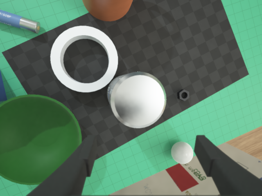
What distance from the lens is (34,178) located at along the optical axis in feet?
0.882

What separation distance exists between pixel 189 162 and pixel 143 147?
0.679 meters

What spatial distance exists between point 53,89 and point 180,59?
0.766 feet

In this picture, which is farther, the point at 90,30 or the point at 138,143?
the point at 138,143

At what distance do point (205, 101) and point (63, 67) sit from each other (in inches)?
10.68

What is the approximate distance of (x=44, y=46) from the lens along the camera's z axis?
289 millimetres

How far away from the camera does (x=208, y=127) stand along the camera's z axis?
0.355 metres

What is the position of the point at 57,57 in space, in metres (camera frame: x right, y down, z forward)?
(-0.114, -0.063, 0.272)

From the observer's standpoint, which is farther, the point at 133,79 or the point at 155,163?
the point at 155,163

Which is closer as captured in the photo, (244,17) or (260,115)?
(244,17)

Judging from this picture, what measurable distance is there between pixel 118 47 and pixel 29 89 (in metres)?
0.167

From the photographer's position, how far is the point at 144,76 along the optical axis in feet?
0.649

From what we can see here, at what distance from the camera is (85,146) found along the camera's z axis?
10.7 centimetres

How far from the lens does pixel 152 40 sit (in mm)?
319

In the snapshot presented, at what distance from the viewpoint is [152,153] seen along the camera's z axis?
34.0cm

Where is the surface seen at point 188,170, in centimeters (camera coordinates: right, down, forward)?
(27.8, 35.1, 84.9)

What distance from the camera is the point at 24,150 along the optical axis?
11.45 inches

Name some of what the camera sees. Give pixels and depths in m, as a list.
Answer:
- nut [186,96]: 0.334 m
- can [137,99]: 0.199 m
- battery [19,21]: 0.264 m
- ball [181,152]: 0.310 m
- bowl [35,137]: 0.297 m
